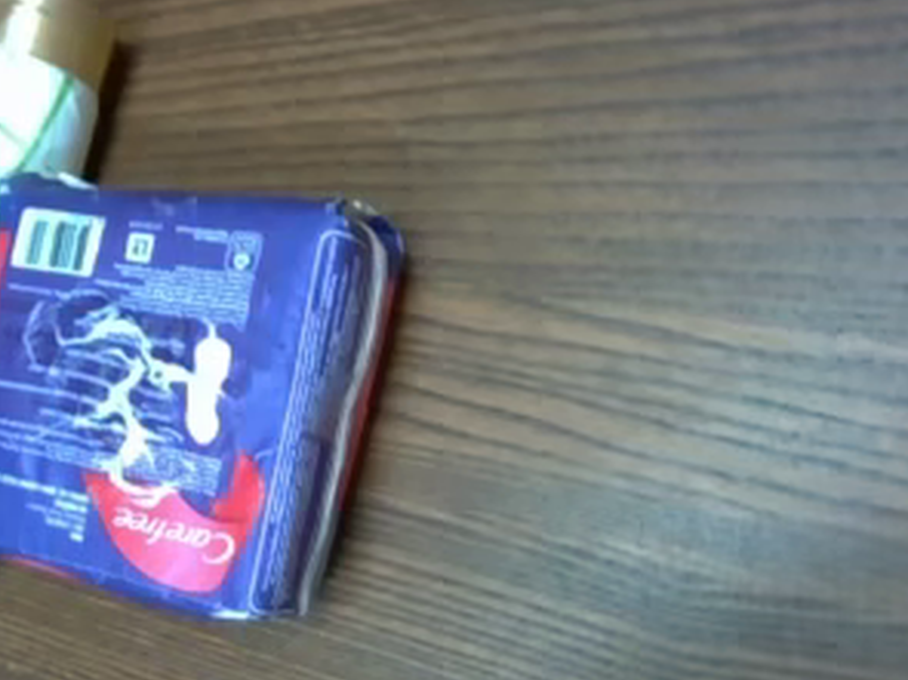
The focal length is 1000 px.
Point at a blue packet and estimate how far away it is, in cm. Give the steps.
Location: (183, 315)
Opposite edges: (132, 594), (207, 195)
Size in the image = √((207 − 132)² + (594 − 195)²) = 406 px
Physical size ≈ 11.8 cm
Depth = focal length × physical size ÷ size in the image = 1000 × 11.8 ÷ 406 = 29.1 cm
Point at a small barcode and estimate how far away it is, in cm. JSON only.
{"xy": [60, 238], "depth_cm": 30.6}
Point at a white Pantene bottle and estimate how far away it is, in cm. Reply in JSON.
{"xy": [20, 109], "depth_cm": 33.8}
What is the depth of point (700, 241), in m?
0.290
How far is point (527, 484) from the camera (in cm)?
30.4
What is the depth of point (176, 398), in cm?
28.5
